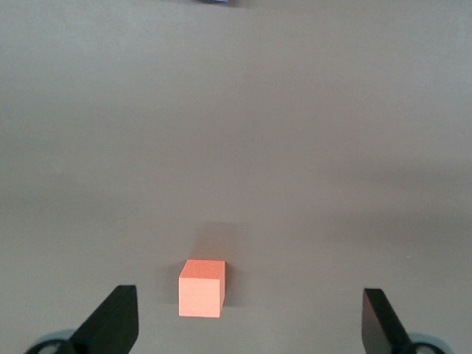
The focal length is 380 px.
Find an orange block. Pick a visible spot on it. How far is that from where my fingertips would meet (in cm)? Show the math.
Where the fingertips would meet: at (253, 295), depth ≈ 16.4 cm
Orange block: at (202, 278), depth ≈ 56.0 cm
Ahead = object depth - fingertip depth = 56.0 - 16.4 = 39.6 cm
Right of the fingertips ≈ -10.1 cm
Down from the fingertips ≈ 12.0 cm
Total distance = sqrt(ahead^2 + right^2 + down^2) = sqrt(39.6^2 + (-10.1)^2 + 12.0^2) = 42.6 cm
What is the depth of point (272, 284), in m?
0.620
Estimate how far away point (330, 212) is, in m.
0.595
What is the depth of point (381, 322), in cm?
12.1
